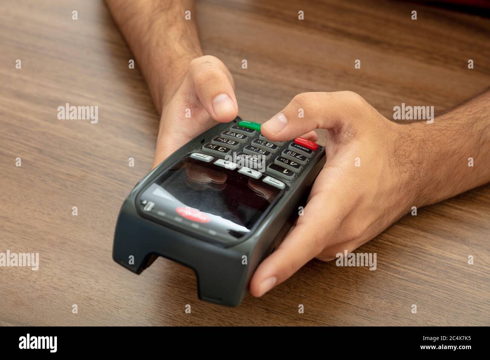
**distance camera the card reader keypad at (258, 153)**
47.1cm.

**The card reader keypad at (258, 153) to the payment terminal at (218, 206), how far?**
6.7cm.

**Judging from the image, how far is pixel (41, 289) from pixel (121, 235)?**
6.2cm.

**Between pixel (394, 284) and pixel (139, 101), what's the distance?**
26.1cm.

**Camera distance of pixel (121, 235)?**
41.1cm.

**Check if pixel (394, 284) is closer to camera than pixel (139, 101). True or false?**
True.

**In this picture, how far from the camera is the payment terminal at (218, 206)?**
41.7cm.

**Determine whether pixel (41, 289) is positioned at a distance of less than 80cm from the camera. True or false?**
True.

